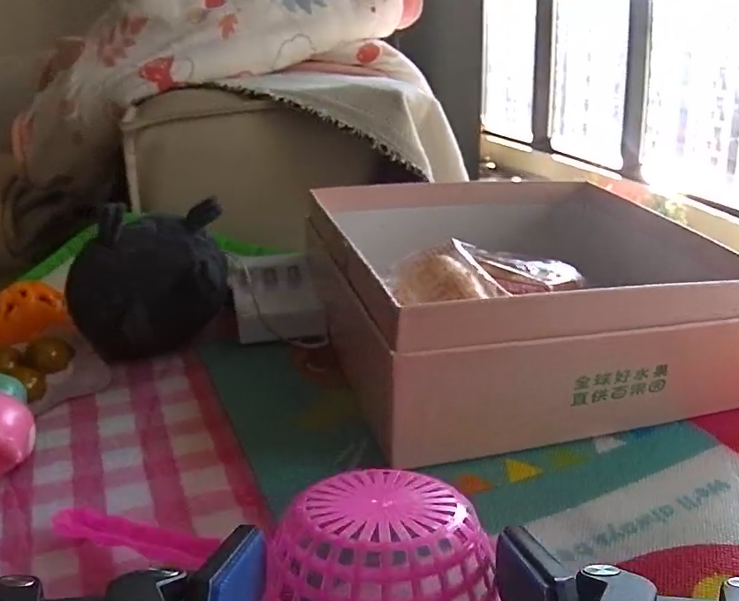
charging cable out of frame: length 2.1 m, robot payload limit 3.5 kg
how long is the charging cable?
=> 2.1 m
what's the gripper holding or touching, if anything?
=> A pink plastic basket with slotted openings is between its jaws.
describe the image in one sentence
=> A wrist or gripper camera view of a colourful cloth-covered surface by a bright barred window, with an open pink cardboard box, a round black stuffed toy, some small colourful items on the left and a pink plastic basket between the gripper jaws.
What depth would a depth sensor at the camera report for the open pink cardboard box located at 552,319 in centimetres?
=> About 24.2 centimetres.
